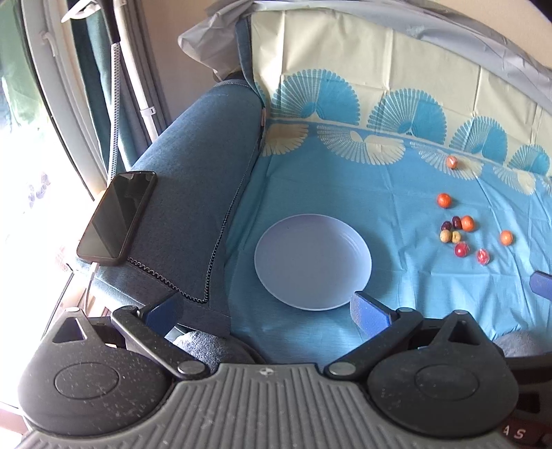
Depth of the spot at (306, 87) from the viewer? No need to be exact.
631 mm
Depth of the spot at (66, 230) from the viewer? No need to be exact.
848 mm
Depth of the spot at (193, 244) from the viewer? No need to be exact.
346 mm
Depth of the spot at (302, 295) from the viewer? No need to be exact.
385 mm
